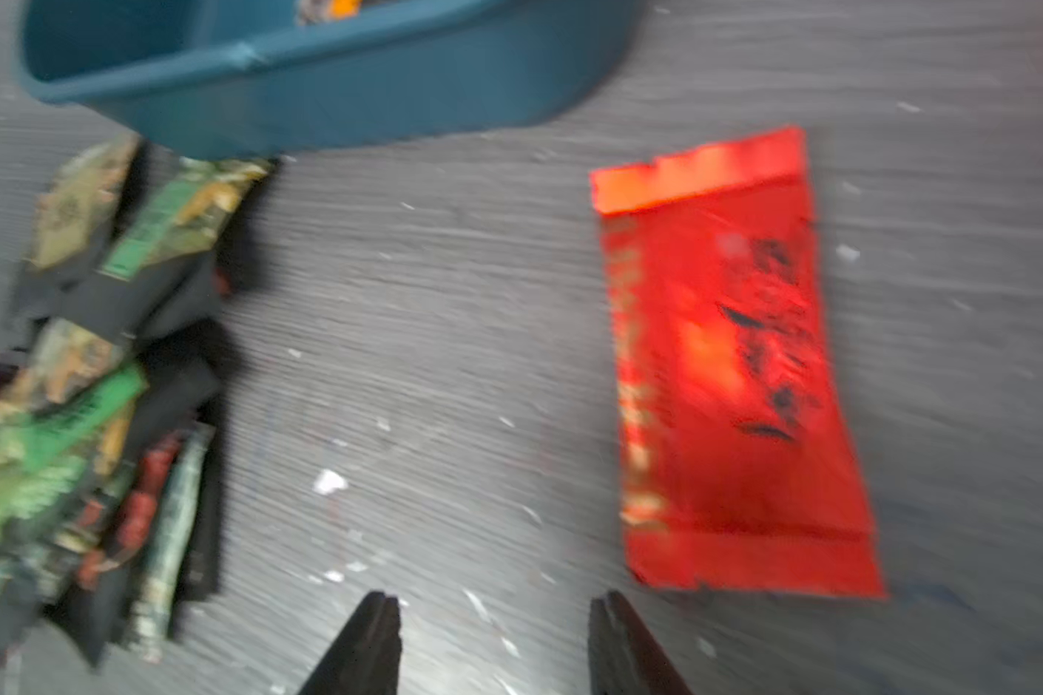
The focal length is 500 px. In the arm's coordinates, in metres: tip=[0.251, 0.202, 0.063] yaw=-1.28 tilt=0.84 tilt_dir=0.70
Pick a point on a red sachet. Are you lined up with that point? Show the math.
Red sachet: at (743, 486)
Where the gripper would land if lowered vertically: (577, 576)
Error right in the picture ~ 0.043 m
Error up in the picture ~ 0.023 m
Picture right, in the arm's axes = (cos(yaw), sin(yaw)) = (cos(-1.28), sin(-1.28)) = (0.287, -0.958)
Picture up, in the arm's axes = (-sin(yaw), cos(yaw)) = (0.958, 0.287)
Move = error right * picture right + error up * picture up = 0.043 * (0.287, -0.958) + 0.023 * (0.958, 0.287) = (0.034, -0.035) m
New position = tip + move = (0.251, 0.202) + (0.034, -0.035) = (0.285, 0.167) m
Length of the move = sqrt(0.034**2 + (-0.035)**2) = 0.049 m
Lined up (within 0.02 m)? 0.049 >= 0.02, so no
